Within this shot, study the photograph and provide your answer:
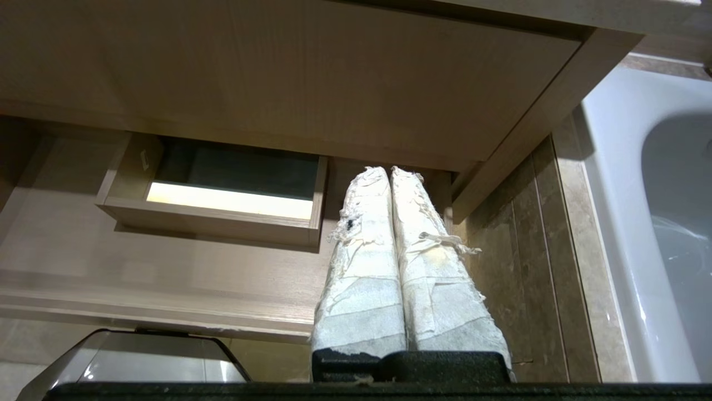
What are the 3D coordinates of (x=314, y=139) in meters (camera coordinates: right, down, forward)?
(-0.076, -0.106, 0.614)

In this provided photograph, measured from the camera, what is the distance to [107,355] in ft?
2.104

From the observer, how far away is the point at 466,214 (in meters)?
0.839

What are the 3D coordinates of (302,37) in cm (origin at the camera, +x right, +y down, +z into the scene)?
(-6.5, -19.2, 41.7)

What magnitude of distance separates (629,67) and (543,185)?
1.043ft

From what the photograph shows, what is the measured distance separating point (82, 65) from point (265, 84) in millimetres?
248

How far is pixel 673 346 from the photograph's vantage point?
0.461 meters

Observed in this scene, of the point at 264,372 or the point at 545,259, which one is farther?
the point at 264,372

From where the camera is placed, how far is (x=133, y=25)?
0.416 metres

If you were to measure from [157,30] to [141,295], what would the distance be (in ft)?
1.632

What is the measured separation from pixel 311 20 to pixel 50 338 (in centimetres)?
94.3

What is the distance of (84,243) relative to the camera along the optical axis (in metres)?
0.706

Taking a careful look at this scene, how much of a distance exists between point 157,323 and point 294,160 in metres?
0.433

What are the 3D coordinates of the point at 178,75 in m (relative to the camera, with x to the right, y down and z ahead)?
(-0.246, -0.172, 0.486)

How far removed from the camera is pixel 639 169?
56.9 cm

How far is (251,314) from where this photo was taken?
69.6 centimetres

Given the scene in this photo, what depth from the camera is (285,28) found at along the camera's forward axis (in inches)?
16.01

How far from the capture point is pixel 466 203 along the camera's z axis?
795 millimetres

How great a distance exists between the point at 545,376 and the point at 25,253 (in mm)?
952

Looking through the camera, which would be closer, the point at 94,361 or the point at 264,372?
the point at 94,361
